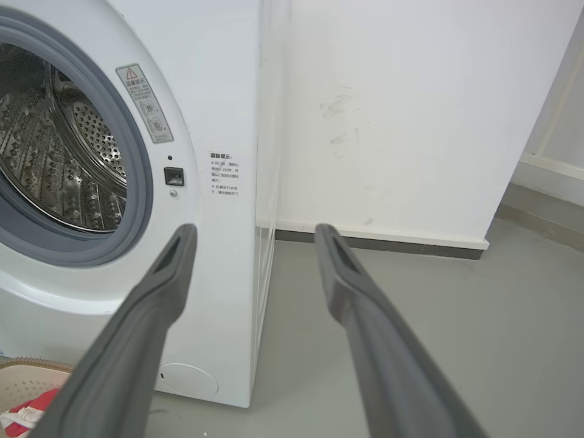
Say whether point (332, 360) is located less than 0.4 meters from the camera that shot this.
no
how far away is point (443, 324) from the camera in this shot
0.820 meters
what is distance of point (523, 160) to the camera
1.390 meters
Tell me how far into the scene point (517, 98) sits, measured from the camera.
0.819 meters
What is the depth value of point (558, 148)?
1.305 meters
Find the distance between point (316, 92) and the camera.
0.826 meters
